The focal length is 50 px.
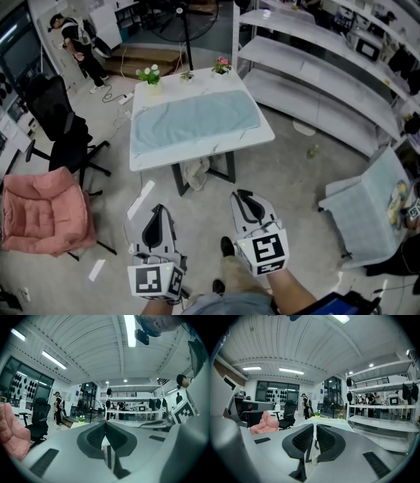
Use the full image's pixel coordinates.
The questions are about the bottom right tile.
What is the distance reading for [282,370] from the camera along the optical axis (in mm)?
1794

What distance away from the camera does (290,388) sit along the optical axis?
3.75m

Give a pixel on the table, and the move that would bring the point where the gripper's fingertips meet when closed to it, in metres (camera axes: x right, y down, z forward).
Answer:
[323, 419], offset (0.158, 0.320, 0.788)

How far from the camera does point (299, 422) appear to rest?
7.554ft

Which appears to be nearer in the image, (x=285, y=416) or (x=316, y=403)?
(x=285, y=416)

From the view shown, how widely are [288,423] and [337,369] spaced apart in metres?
2.97

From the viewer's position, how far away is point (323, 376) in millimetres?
3048

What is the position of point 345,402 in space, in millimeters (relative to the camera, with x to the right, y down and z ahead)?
(4188, 371, 6237)

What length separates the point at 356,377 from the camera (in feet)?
3.84

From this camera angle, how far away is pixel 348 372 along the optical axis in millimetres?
4941

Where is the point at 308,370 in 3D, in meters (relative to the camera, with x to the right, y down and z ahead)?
(-0.386, -1.704, 2.573)

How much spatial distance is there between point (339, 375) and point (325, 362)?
536.6 cm

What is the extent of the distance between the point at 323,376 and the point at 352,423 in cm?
305.9

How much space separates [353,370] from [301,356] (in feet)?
19.10

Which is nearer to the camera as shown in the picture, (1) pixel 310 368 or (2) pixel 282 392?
(1) pixel 310 368

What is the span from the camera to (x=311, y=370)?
262.5 cm

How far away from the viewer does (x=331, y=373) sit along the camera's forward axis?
2511 millimetres

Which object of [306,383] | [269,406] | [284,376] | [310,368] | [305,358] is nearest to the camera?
[269,406]
